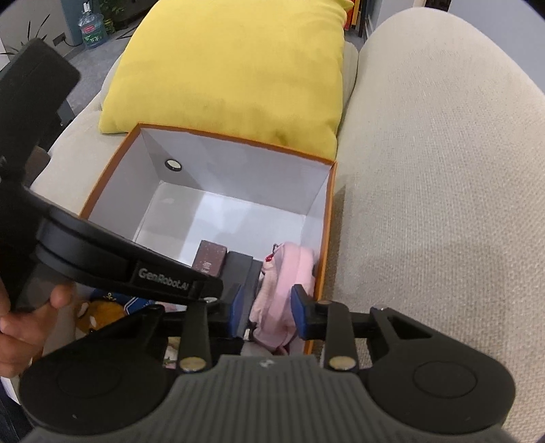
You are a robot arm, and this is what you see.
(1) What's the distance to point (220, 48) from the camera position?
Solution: approx. 0.286 m
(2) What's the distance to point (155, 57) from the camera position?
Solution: approx. 0.300 m
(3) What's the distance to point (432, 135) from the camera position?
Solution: approx. 0.154 m
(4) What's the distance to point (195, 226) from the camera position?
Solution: approx. 0.313 m
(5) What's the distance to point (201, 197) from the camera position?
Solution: approx. 0.331 m
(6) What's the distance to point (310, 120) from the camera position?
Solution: approx. 0.297 m
